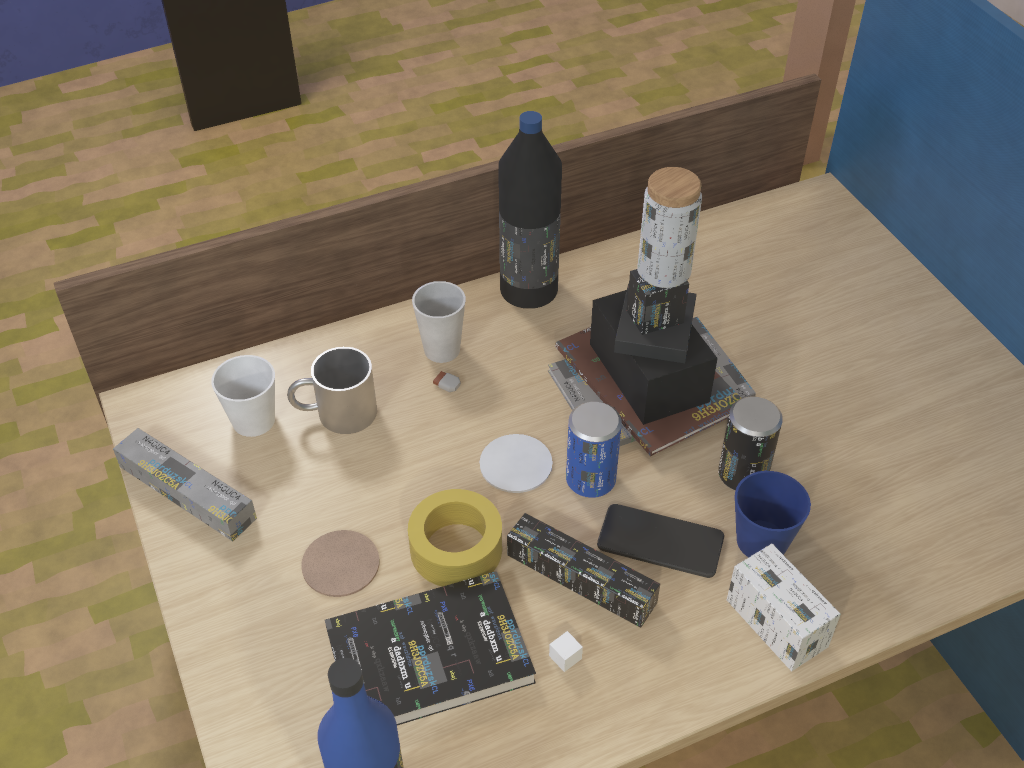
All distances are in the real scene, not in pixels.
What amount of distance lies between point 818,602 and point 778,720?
789 mm

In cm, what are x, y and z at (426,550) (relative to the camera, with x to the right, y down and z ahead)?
(-10.3, 20.1, 145.9)

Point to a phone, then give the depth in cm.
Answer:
(661, 540), 151.6 cm

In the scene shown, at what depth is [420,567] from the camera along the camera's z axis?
1.478 metres

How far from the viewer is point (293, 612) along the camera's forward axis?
1.457 metres

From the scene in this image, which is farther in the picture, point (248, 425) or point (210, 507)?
point (248, 425)

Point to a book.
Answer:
(436, 648)

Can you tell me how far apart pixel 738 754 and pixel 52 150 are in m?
2.314

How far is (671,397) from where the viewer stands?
1.605 m

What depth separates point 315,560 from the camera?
59.16 inches

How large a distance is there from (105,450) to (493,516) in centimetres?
129.1

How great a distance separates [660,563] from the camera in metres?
1.495

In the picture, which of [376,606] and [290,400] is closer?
[376,606]

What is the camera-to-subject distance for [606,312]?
5.390 feet

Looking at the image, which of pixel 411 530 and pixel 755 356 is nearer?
pixel 411 530

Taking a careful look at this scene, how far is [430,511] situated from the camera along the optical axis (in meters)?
1.498

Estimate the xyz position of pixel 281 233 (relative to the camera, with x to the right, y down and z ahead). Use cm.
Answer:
(-33.5, -21.9, 175.8)

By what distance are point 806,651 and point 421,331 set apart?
0.676 metres

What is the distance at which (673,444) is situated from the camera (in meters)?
1.613
